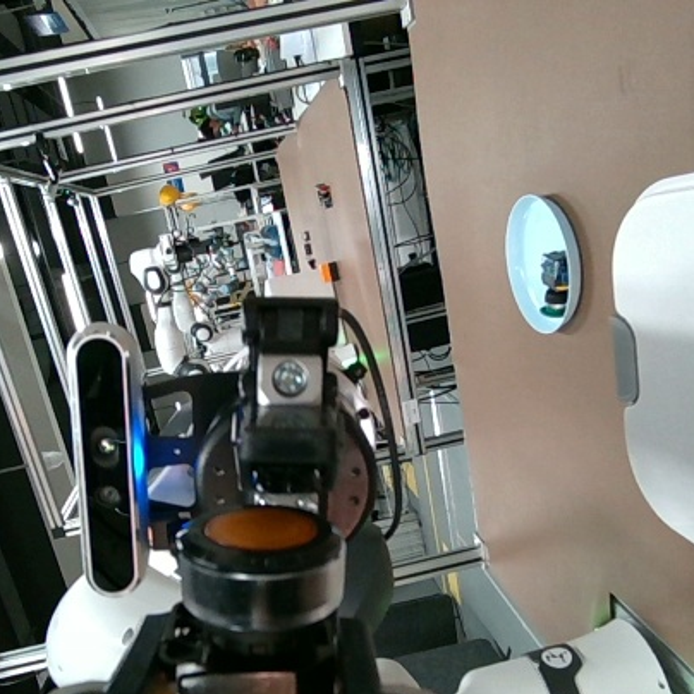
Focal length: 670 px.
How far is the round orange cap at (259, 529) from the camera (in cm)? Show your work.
Physical size ≈ 2.6 cm
Edges: (205, 529), (318, 529)
Size in the image = 318 - 205 = 113 px
Distance from the camera = focal length × physical size / size in the image = 670 × 2.6 / 113 = 15.4 cm
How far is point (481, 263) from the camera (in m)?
1.14
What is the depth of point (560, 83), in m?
0.76
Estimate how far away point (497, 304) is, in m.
1.11
